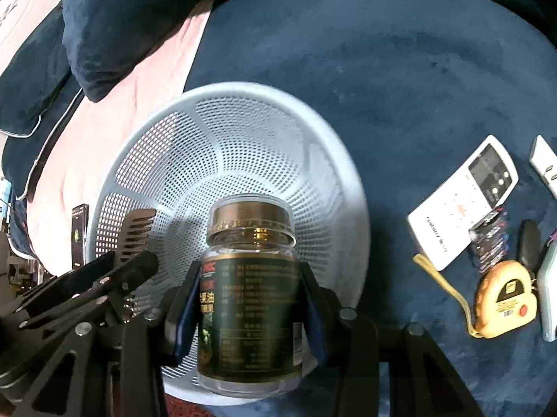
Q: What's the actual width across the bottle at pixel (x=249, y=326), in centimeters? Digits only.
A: 4.0
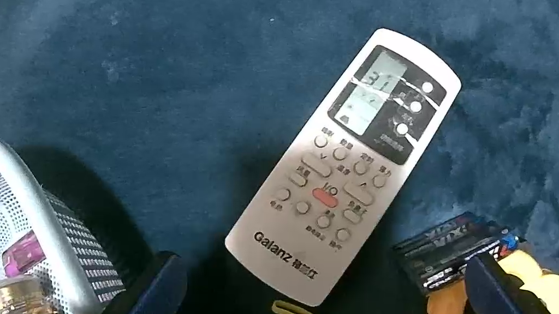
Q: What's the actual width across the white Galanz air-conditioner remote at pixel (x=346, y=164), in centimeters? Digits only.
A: 5.4
